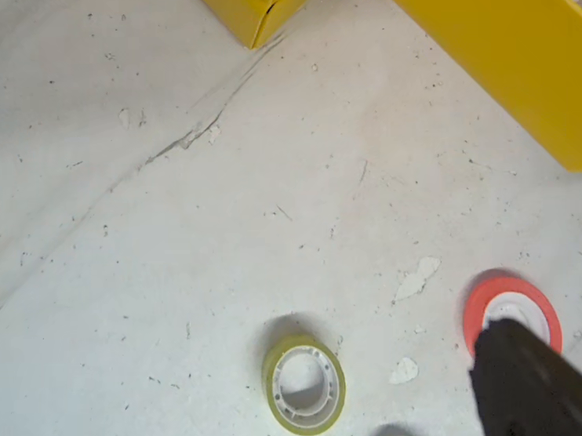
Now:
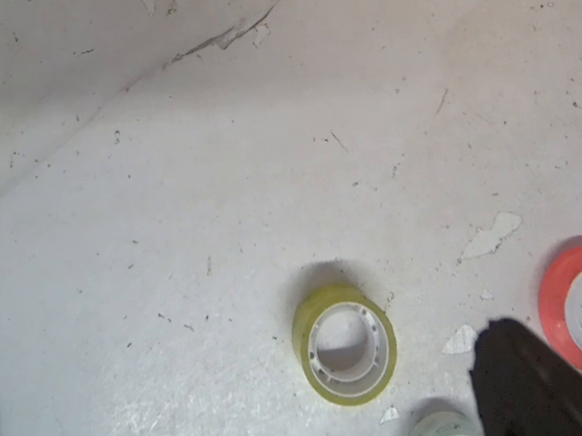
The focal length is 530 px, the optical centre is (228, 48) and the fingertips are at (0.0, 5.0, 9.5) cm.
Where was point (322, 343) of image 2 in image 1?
[286, 386]
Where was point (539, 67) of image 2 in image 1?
[437, 134]
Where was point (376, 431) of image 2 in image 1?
out of view
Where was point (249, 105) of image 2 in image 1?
[210, 192]
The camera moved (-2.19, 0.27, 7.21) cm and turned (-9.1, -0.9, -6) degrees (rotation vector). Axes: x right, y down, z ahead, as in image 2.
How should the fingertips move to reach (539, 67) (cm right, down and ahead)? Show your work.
Match in image 1: (437, 134)
Lens distortion: small
Corrected for the turn = (437, 134) rotated by (9.1, 0.9, 6) degrees = (438, 71)
Disparity in x = 438 − 539 = -101 px
Pixels from centre = 438 − 228 = 210 px
Depth = (focal length × move right − pixels from centre × move ahead) ÷ disparity = (530 × (-2.19) − 210 × 7.21) ÷ (-101) = (-1160.7 − 1514.1) ÷ (-101) = -2674.8 ÷ (-101) = 26.5 cm
Right of the camera = (x − centre x) × depth ÷ focal length = (539 − 228) × 26.5 ÷ 530 = 15.6 cm
Down from the camera = (y − centre y) × depth ÷ focal length = (67 − 48) × 26.5 ÷ 530 = 0.9 cm
From the fingertips = (right, down, depth) − fingertips = (15.6, 0.9, 26.5) − (0.0, 5.0, 9.5) = (15.6, -4.1, 17.0) cm
Between the fingers? no
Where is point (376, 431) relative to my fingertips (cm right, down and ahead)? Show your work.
Match in image 1: out of view, so can't triangulate
Estimated depth ≈ 23.9 cm
Right of the camera ≈ 6.7 cm
Down from the camera ≈ 16.2 cm
From the fingertips = (right, down, depth) − fingertips = (6.7, 16.2, 23.9) − (0.0, 5.0, 9.5) = (6.7, 11.2, 14.4) cm
Between the fingers? no
